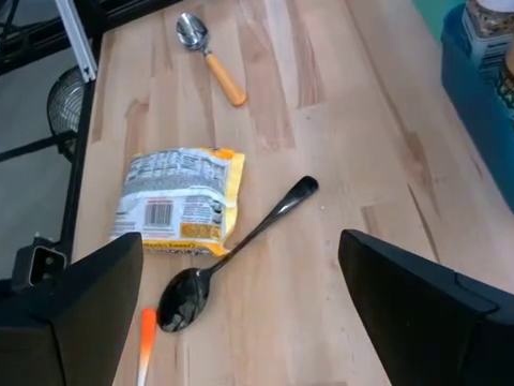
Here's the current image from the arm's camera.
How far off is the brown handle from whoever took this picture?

42.1 cm

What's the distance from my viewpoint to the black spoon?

32.3 cm

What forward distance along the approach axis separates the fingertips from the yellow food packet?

22.8 cm

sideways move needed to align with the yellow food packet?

4.4 cm left

